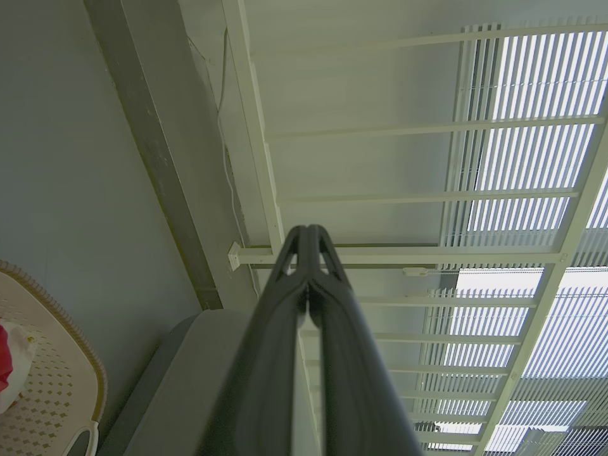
**Is the basket seen at (63, 373) nearer the camera than the point at (236, 233) is?**
yes

**distance from camera to the point at (562, 308)? Reply in plain English.**
Depth: 116.4 cm.

**Can you tell how far the point at (439, 308) is from the camera? Reply in plain English.**
It's roughly 113.2 cm from the lens.

